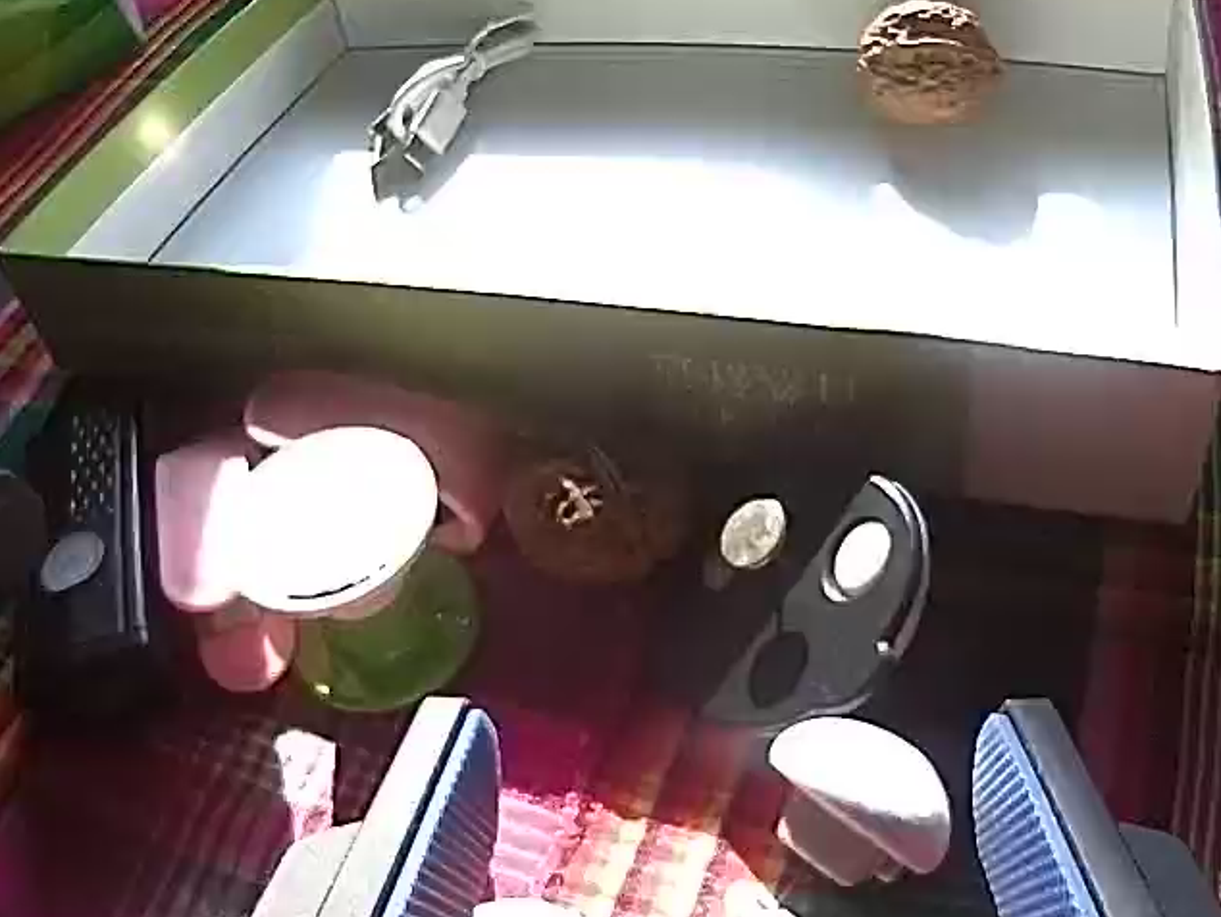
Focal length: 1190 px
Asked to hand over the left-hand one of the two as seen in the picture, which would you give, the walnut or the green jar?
the green jar
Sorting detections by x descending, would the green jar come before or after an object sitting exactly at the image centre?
after
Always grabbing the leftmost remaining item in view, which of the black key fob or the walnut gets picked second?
the black key fob
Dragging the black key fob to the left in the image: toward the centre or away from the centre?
toward the centre
